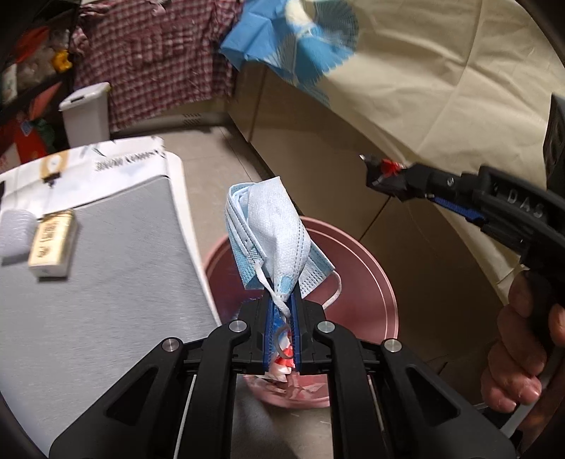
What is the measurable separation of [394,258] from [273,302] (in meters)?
0.336

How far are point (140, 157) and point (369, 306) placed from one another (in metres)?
0.405

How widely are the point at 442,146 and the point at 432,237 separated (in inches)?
5.90

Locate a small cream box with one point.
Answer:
[53,244]

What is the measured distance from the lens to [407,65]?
0.670 ft

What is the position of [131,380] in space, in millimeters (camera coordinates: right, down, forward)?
(-45, 45, 41)

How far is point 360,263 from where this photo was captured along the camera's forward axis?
30.9 centimetres

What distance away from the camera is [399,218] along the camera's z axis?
0.335m

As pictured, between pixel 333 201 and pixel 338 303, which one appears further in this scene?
pixel 333 201

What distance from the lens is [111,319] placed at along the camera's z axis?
0.408ft

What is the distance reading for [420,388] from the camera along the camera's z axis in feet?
0.144

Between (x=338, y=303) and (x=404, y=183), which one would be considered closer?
(x=404, y=183)

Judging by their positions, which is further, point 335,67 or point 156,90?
point 156,90

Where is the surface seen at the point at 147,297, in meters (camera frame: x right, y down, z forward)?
(-0.111, 0.055, 0.146)

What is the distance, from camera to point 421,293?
0.314 meters

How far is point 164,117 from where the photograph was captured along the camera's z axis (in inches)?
34.89

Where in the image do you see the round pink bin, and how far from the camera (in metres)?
[371,268], 0.296 metres

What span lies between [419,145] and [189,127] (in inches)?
44.76

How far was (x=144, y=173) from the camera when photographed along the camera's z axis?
0.237m
